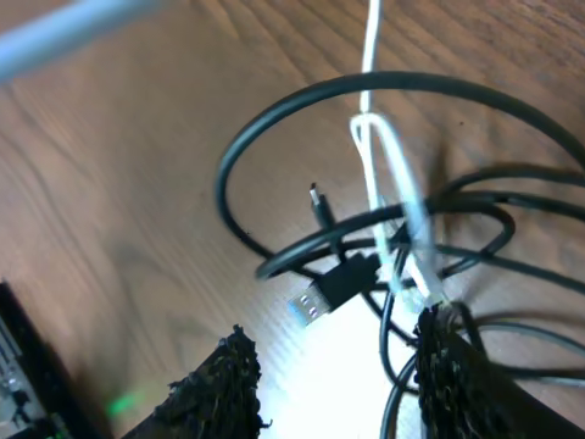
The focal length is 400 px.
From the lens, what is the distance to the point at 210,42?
296 mm

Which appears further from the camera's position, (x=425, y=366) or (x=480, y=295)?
(x=480, y=295)

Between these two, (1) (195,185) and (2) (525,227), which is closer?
(2) (525,227)

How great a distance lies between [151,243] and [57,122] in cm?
17.8

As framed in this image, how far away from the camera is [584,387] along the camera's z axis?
179mm

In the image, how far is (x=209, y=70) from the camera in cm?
29.8

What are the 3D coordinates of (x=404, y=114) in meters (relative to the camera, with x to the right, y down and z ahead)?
(0.063, -0.060, 0.220)

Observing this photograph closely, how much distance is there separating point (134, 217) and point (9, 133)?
0.770 feet

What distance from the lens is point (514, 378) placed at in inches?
7.71

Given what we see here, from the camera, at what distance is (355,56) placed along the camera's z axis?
0.235 m

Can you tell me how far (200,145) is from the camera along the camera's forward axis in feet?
1.008

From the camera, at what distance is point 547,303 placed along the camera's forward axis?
0.186m

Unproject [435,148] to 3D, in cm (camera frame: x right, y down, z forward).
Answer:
(7.9, -3.9, 21.2)

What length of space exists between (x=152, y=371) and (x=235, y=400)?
30.2 cm

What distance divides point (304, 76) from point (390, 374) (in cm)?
19.3

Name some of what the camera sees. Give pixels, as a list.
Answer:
- white cable (406, 178)
- black USB plug (324, 296)

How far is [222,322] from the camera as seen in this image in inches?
12.01

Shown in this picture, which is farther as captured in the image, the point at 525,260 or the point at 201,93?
the point at 201,93
